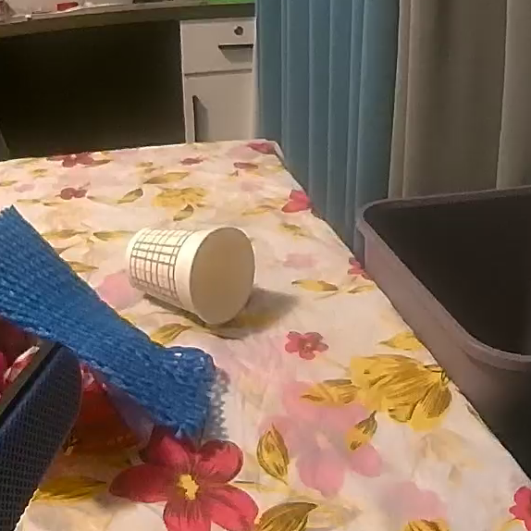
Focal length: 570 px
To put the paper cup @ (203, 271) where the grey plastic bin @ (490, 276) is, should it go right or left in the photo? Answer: right
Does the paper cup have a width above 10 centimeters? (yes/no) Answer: no
